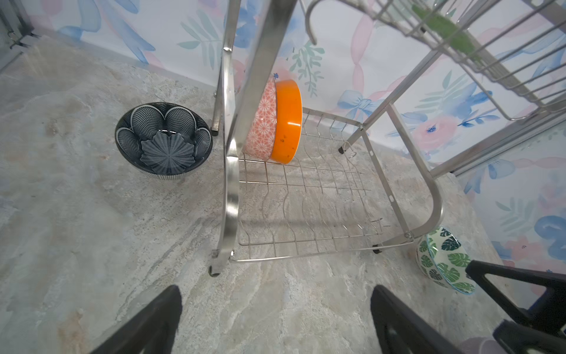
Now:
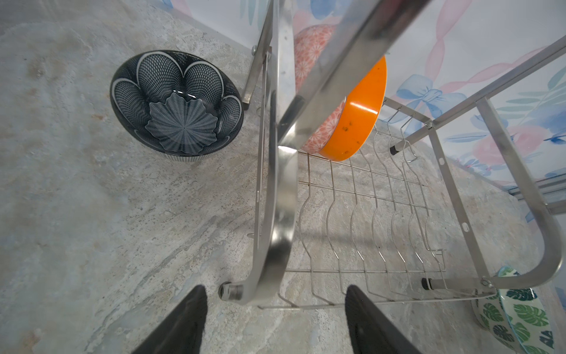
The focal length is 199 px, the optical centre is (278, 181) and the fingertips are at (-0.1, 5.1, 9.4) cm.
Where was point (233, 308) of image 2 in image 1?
[221, 281]
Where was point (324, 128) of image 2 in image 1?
[267, 142]
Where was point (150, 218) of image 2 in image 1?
[151, 225]
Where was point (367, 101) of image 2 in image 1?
[291, 118]
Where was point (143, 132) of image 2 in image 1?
[139, 163]
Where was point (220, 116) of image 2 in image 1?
[196, 144]
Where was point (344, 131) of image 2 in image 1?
[282, 142]
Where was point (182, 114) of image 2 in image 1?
[166, 146]
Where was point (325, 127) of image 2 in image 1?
[268, 141]
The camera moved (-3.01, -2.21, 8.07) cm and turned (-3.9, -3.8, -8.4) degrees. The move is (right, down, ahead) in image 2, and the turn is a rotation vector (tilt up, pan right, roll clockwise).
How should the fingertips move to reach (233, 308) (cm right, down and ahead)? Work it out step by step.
In image 1: (221, 281)
Lens distortion: small
Corrected for the turn = (221, 281) rotated by (3.9, 3.8, 8.4) degrees = (224, 255)
Shift in y = 255 - 308 = -53 px
Pixels from centre = 255 - 181 = 74 px
Depth = (focal length × move down - pixels from centre × move ahead) / shift = (199 × (-2.21) - 74 × 8.07) / (-53) = (-439.79 - 597.18) / (-53) = -1036.97 / (-53) = 19.6 cm
Right of the camera ≈ -4.5 cm
Down from the camera ≈ 11.7 cm
From the fingertips = (right, down, depth) - fingertips = (-4.5, 11.7, 19.6) - (-0.1, 5.1, 9.4) = (-4.4, 6.6, 10.2) cm
Between the fingers? no
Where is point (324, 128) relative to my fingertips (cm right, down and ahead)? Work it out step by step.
In image 1: (267, 142)
Lens distortion: small
Corrected for the turn = (267, 142) rotated by (3.9, 3.8, 8.4) degrees = (287, 128)
Shift in x = 287 - 324 = -37 px
Pixels from centre = 287 - 278 = 9 px
Depth = (focal length × move right - pixels from centre × move ahead) / shift = (199 × (-3.01) - 9 × 8.07) / (-37) = (-598.99 - 72.63) / (-37) = -671.62 / (-37) = 18.2 cm
Right of the camera ≈ 4.2 cm
Down from the camera ≈ -4.5 cm
From the fingertips = (right, down, depth) - fingertips = (4.2, -4.5, 18.2) - (-0.1, 5.1, 9.4) = (4.3, -9.6, 8.8) cm
Between the fingers? no
